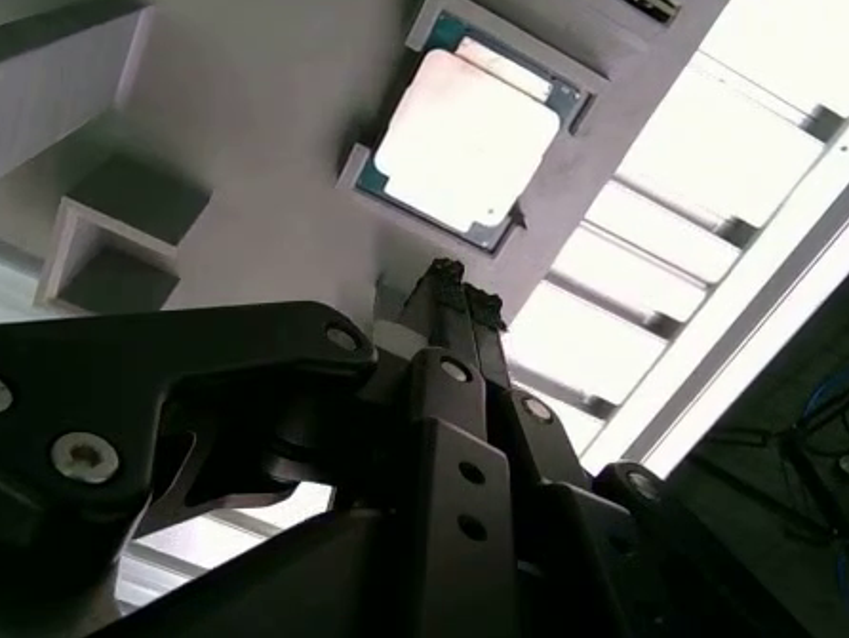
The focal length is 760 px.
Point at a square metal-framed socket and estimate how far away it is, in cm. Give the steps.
Pixel: (495, 94)
Opposite edges: (409, 228), (521, 31)
Size in pixels = sqrt((521 - 409)^2 + (228 - 31)^2) = 227 px
Physical size ≈ 6.3 cm
Distance = focal length * physical size / size in pixels = 760 * 6.3 / 227 = 21.1 cm
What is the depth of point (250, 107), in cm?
22.7
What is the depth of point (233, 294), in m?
0.260
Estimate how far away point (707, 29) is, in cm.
20.9
